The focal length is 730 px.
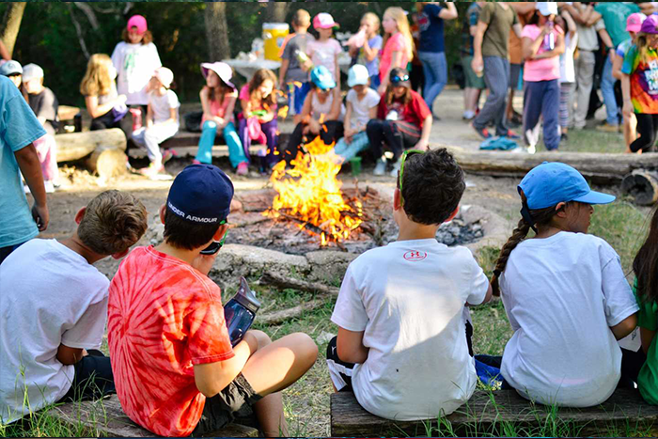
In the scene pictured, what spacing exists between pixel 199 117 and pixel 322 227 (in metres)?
4.83

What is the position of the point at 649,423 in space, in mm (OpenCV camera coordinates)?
(1194, 761, 2734)

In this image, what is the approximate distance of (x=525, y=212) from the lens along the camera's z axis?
116 inches

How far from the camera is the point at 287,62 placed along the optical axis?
34.1 feet

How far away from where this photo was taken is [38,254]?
2834mm

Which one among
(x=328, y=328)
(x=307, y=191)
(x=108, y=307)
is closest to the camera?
(x=108, y=307)

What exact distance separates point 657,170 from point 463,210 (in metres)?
2.46

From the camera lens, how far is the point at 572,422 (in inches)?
107

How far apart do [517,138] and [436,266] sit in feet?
27.1

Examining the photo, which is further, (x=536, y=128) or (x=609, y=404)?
(x=536, y=128)

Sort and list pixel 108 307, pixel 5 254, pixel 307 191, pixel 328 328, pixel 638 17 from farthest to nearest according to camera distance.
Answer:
pixel 638 17 > pixel 307 191 > pixel 328 328 > pixel 5 254 > pixel 108 307

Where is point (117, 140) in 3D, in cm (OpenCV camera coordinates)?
(-254, -95, 878)

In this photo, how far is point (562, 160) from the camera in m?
7.77

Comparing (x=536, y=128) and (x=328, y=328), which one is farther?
(x=536, y=128)

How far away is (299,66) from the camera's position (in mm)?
10336

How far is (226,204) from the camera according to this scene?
2541 mm

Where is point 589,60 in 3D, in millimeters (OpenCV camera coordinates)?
(4000, -2436, 11242)

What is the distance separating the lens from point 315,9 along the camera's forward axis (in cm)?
1336

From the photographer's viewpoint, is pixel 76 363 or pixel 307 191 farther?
pixel 307 191

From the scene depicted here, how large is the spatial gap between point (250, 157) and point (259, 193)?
2417mm

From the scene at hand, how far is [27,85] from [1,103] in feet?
16.7

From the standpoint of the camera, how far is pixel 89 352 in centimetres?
333

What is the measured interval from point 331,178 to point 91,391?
3714 mm
